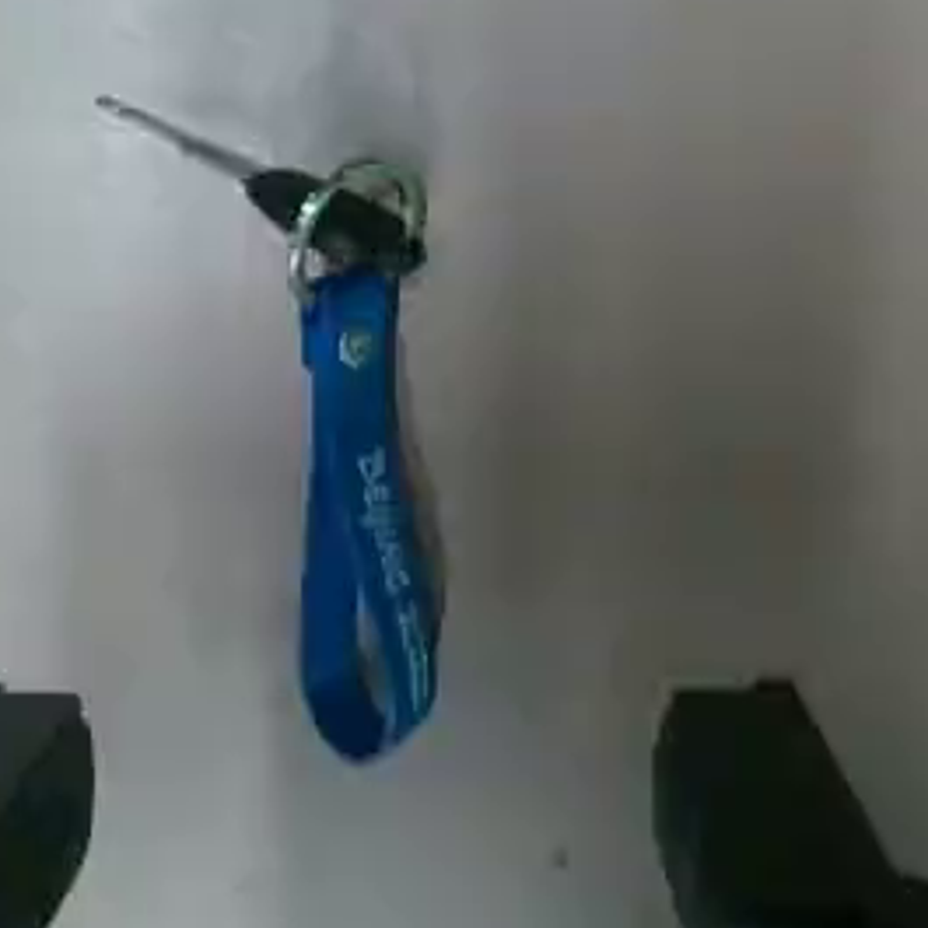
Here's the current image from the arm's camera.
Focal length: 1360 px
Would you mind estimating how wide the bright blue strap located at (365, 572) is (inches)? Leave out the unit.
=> 0.8
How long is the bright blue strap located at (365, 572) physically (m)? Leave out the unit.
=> 0.094
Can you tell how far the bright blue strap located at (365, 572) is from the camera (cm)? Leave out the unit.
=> 24.9
